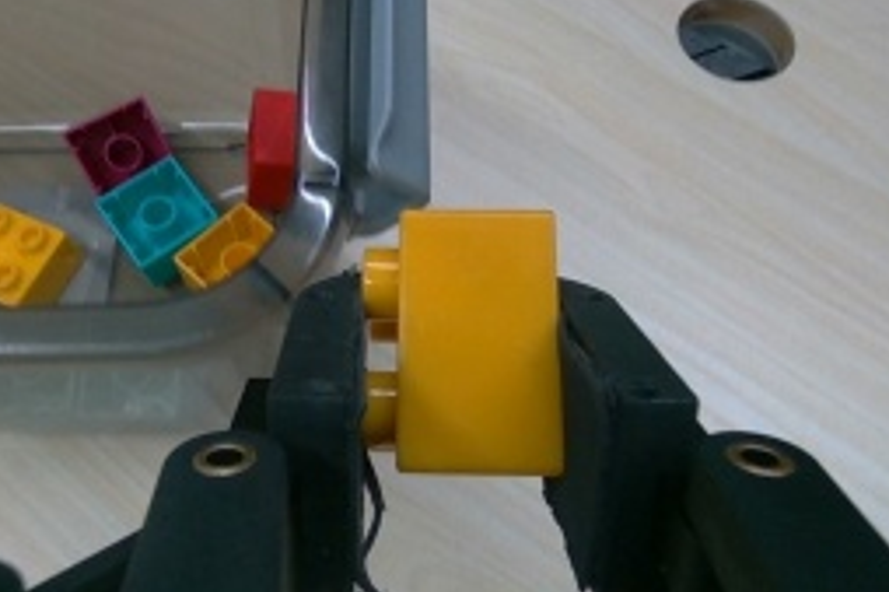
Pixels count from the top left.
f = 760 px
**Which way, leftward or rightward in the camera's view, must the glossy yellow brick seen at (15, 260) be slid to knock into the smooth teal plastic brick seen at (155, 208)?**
rightward

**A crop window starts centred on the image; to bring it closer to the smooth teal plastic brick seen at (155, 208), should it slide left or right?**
left

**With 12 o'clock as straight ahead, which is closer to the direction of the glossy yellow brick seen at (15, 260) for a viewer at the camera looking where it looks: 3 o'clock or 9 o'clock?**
9 o'clock

